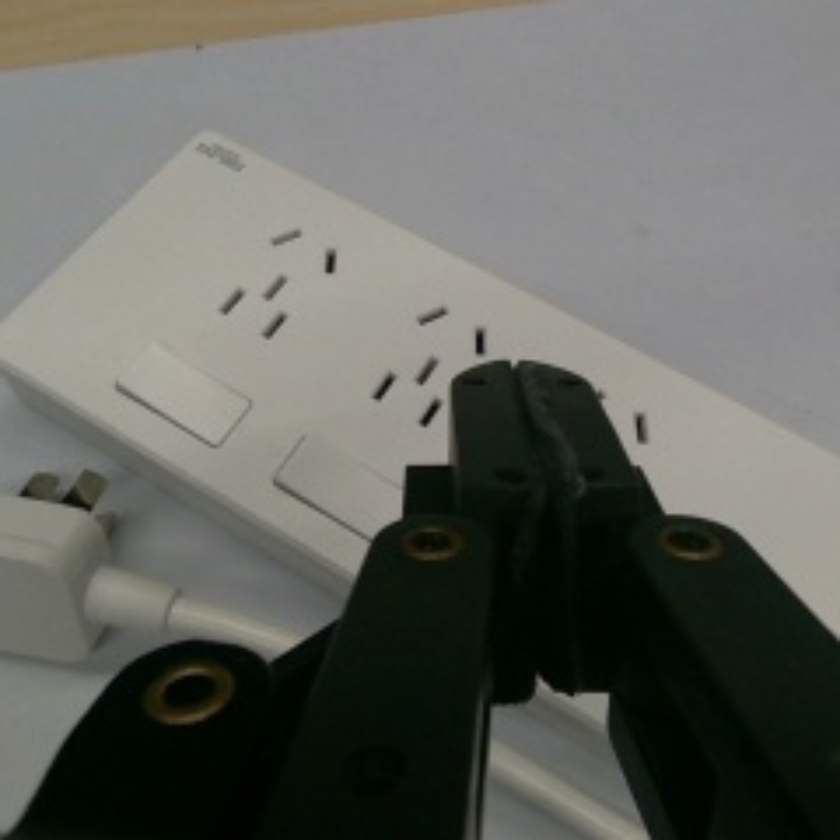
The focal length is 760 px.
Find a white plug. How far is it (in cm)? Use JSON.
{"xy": [22, 589], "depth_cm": 14.8}
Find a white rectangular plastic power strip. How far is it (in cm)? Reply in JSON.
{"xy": [246, 337], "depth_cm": 18.2}
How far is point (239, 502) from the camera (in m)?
0.164
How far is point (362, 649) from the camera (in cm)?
6.2
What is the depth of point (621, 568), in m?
0.078
